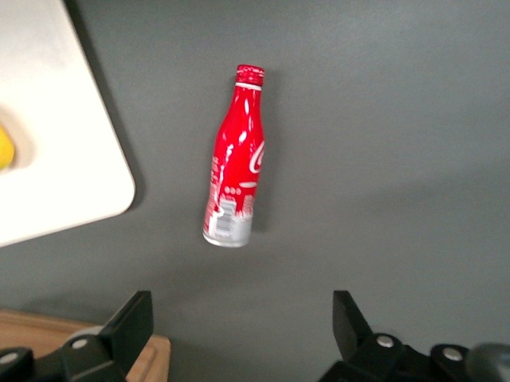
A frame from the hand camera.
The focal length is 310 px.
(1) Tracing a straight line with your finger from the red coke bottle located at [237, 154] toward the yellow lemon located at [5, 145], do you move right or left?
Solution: left
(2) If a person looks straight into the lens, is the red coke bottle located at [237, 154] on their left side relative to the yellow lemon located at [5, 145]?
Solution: yes
